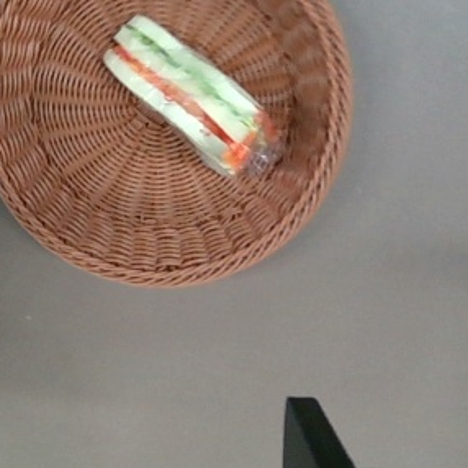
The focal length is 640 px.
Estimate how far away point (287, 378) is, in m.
0.614
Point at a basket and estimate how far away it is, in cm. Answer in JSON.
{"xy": [64, 154], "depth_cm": 55.1}
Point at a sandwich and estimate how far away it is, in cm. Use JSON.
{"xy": [192, 118], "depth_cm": 43.9}
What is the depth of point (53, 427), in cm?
65.1
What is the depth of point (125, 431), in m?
0.646
